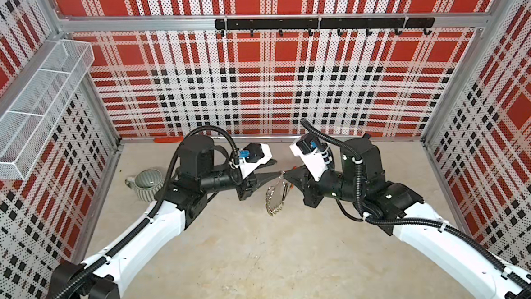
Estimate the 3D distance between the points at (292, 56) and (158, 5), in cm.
41.2
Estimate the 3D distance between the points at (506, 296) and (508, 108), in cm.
66.8
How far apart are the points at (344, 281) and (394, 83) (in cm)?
67.1
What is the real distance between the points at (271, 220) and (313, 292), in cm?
25.2
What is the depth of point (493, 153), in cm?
93.6
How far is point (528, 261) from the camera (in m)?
0.820
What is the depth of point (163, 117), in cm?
123.1
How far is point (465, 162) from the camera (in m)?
1.065
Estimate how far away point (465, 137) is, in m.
1.074
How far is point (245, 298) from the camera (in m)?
0.866
